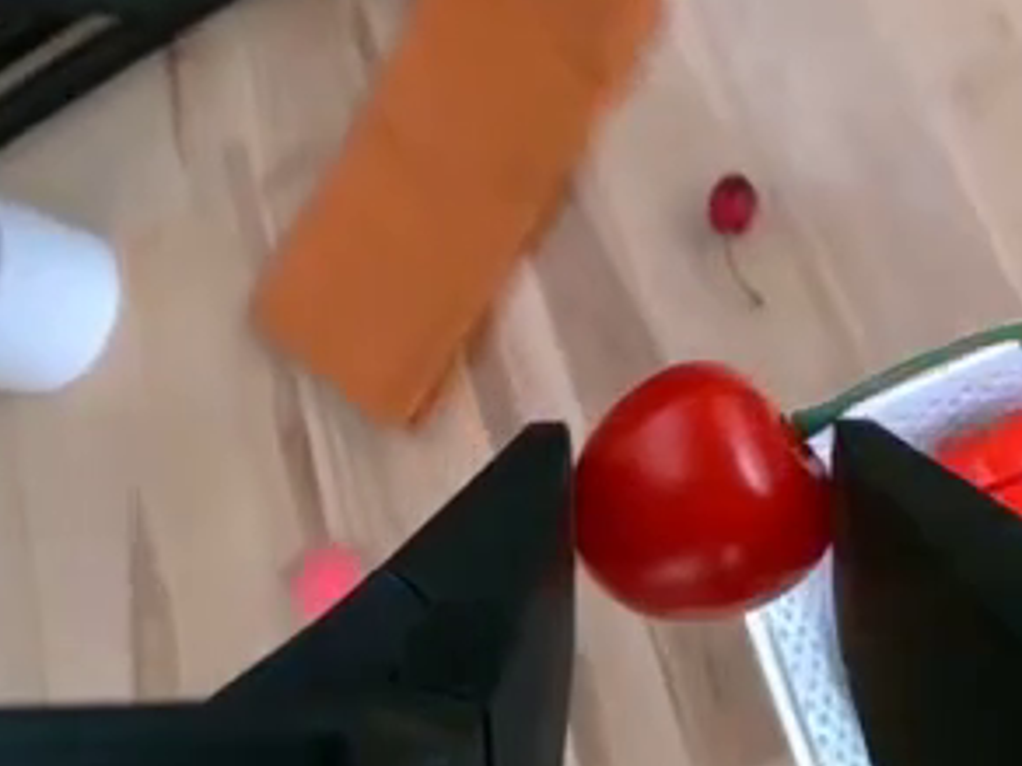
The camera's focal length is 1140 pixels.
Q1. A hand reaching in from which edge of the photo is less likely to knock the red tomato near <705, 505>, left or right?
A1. left

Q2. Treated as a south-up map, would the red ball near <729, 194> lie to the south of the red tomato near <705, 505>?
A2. yes

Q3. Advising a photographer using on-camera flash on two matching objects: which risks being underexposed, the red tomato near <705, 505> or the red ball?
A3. the red ball

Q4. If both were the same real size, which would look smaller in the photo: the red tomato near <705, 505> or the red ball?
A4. the red ball

